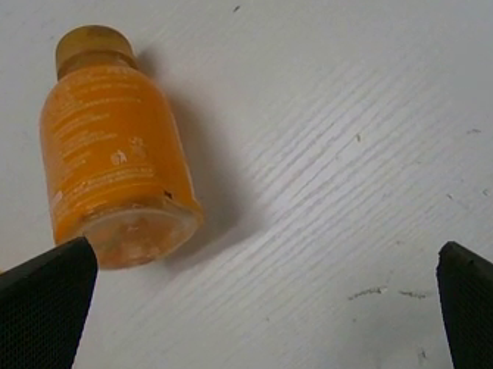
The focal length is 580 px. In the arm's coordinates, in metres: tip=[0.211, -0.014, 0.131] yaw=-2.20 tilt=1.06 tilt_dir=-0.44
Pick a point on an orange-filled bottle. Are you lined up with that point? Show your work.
Orange-filled bottle: pixel (112, 160)
Where the gripper would land if it went straight down: (360, 263)
Error right in the picture ≈ -0.088 m
Error up in the picture ≈ 0.040 m
Picture right, in the arm's axes = (cos(yaw), sin(yaw)) = (cos(-2.20), sin(-2.20)) = (-0.589, -0.808)
Picture up, in the arm's axes = (-sin(yaw), cos(yaw)) = (0.808, -0.589)
Move = error right × picture right + error up × picture up = -0.088 × (-0.589, -0.808) + 0.040 × (0.808, -0.589) = (0.084, 0.048) m
New position = tip + move = (0.211, -0.014) + (0.084, 0.048) = (0.295, 0.034) m
Distance to move = √(0.084² + 0.048²) = 0.097 m
Lined up (within 0.02 m)? 0.097 ≥ 0.02, so no
